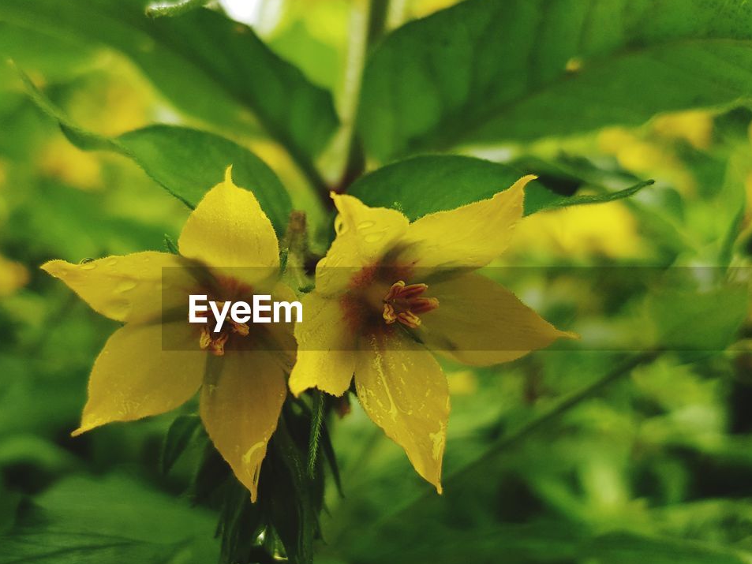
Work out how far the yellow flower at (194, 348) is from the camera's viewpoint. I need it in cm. 9.5
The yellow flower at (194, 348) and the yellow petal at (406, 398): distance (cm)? 2.3
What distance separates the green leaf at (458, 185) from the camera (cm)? 9.8
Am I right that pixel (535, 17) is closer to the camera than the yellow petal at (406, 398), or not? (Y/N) N
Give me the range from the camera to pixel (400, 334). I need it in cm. 9.8
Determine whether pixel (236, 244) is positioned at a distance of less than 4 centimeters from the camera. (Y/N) N
